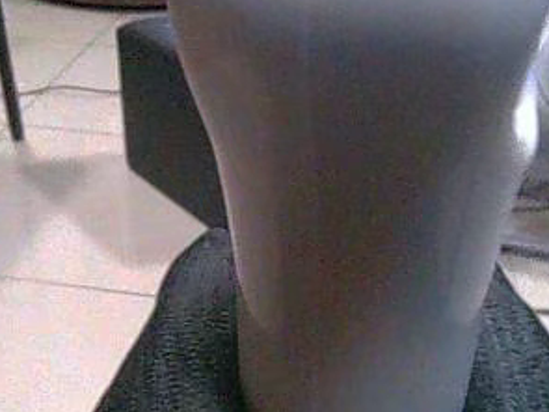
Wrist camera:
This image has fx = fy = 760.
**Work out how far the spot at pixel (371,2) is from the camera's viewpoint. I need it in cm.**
5.7

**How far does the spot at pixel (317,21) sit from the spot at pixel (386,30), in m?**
0.005

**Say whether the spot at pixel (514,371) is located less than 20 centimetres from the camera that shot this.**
yes

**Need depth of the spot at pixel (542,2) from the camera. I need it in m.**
0.062

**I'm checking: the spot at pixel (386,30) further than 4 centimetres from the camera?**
yes

